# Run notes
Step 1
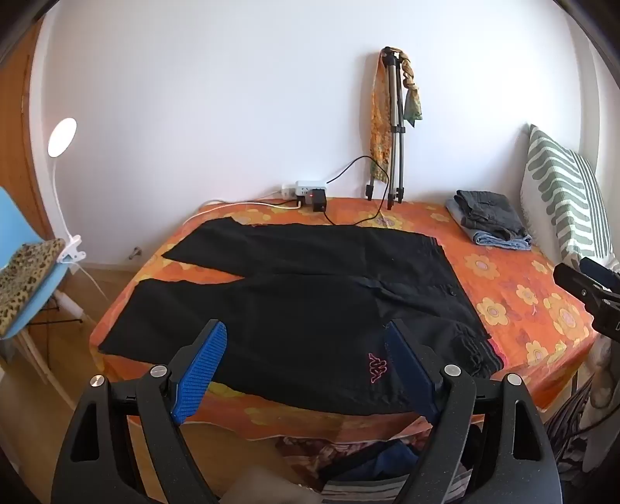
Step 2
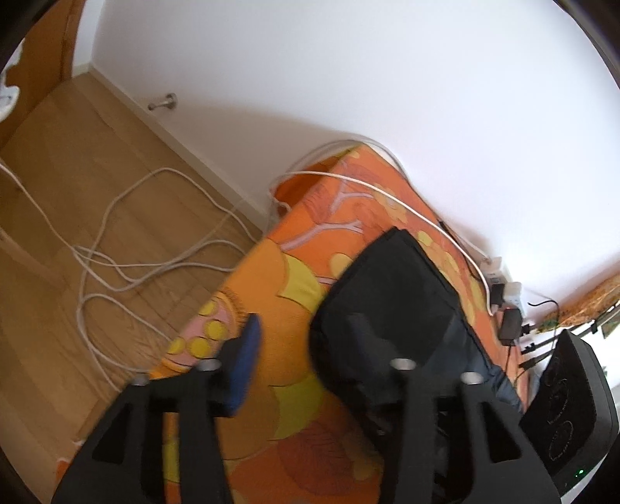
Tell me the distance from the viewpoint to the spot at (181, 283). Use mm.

444mm

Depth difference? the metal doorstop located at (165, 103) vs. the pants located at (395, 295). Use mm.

237mm

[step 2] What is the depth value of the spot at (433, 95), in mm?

259mm

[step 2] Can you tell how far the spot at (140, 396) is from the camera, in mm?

55mm

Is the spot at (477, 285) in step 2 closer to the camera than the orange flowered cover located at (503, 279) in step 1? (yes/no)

yes

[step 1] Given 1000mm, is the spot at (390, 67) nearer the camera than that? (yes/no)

yes

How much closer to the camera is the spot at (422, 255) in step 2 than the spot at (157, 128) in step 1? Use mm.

418mm

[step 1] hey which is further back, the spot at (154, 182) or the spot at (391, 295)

the spot at (154, 182)

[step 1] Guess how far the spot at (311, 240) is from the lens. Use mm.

519mm

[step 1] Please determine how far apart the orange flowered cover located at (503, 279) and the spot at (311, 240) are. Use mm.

460mm

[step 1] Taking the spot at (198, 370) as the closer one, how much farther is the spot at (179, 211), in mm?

775mm

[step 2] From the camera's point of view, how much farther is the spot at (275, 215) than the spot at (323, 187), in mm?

326mm

